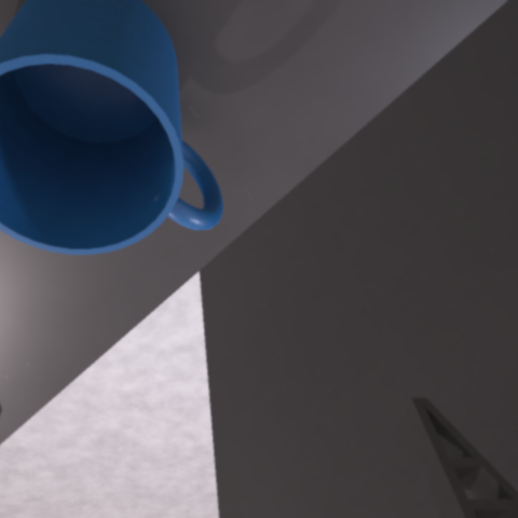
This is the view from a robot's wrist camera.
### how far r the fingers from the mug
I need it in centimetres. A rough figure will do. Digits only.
20

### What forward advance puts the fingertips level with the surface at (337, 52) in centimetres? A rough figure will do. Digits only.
20

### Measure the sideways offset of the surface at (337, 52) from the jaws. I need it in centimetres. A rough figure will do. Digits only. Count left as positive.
-7

